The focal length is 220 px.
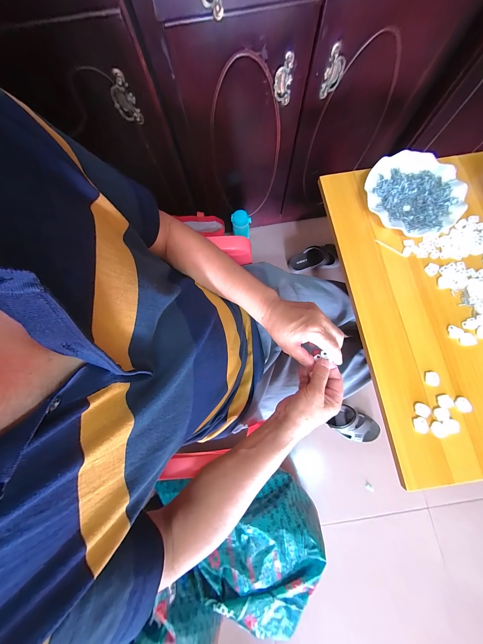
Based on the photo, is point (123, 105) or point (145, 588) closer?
point (145, 588)

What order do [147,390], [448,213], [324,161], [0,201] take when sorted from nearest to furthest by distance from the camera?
[0,201] < [147,390] < [448,213] < [324,161]

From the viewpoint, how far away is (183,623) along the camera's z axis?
1.533ft

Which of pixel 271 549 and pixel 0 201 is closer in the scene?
pixel 0 201

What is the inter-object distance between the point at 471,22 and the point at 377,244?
50.2 cm

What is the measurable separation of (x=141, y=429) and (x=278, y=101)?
72.4cm

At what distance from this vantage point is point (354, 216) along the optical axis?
0.449 m

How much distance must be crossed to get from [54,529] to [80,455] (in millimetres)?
49

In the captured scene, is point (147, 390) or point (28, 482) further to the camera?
point (147, 390)

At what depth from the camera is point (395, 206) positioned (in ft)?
1.393

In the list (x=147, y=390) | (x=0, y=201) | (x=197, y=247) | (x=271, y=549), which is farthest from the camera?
(x=271, y=549)

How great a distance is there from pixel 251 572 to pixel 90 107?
41.05 inches

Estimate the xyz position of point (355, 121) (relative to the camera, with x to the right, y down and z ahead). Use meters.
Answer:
(0.307, -0.542, 0.581)

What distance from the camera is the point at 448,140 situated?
2.094 feet

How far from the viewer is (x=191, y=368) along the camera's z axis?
10.94 inches

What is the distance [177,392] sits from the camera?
26.1 cm

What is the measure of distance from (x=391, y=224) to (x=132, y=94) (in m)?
0.569

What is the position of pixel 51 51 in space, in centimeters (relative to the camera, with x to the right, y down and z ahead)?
(-30.5, -43.4, 34.5)

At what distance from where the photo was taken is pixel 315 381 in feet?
1.053

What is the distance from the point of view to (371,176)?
434 millimetres

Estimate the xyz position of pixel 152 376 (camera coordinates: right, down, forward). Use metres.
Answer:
(-0.096, 0.059, 0.233)

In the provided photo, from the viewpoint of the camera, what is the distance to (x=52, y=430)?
0.144 meters

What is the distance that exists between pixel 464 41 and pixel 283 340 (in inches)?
30.18
